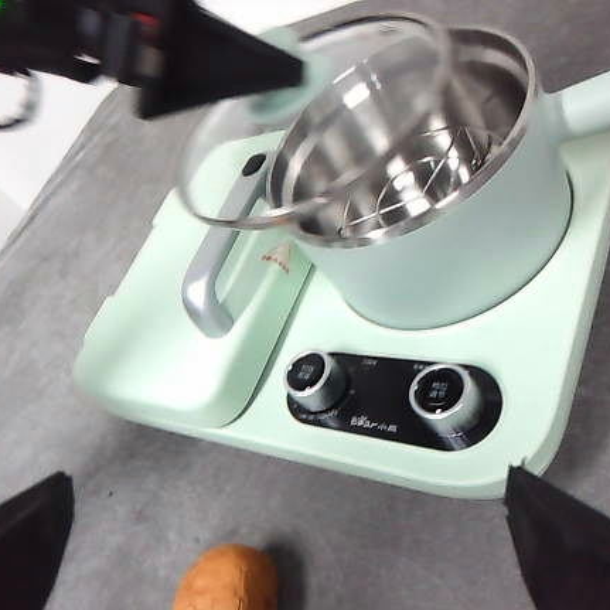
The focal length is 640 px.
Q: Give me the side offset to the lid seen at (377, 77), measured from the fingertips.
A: Right: 5.0 cm
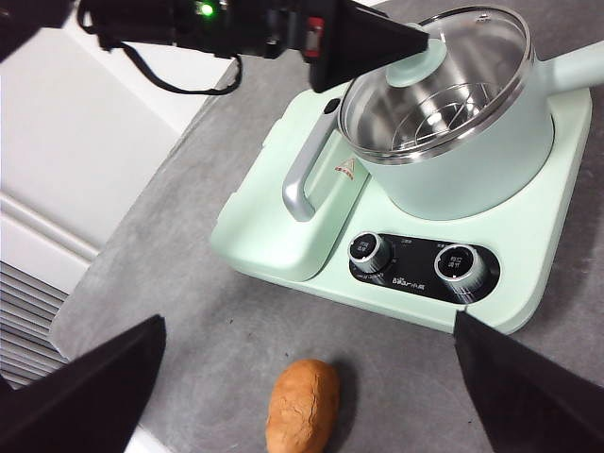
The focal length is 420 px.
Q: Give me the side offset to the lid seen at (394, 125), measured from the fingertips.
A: Right: 7.4 cm
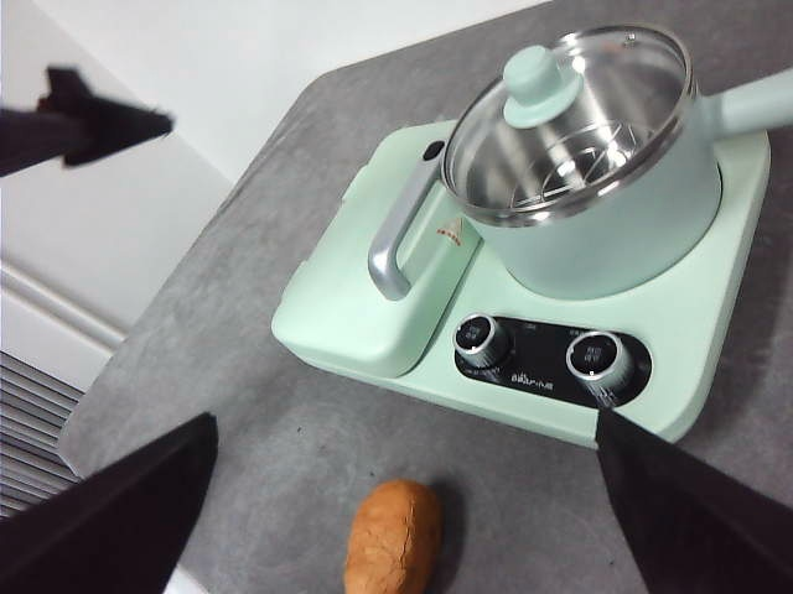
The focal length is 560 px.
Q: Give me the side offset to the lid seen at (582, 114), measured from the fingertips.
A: Right: 10.6 cm
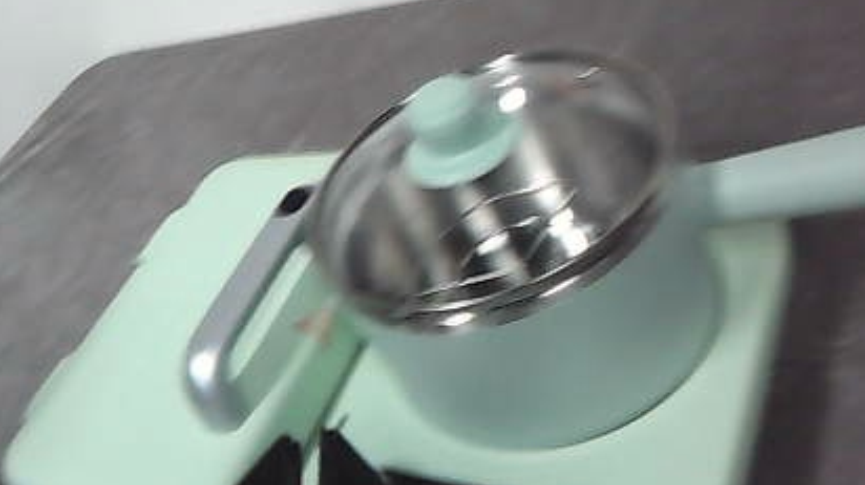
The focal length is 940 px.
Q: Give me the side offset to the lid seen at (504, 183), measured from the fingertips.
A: Right: 8.2 cm
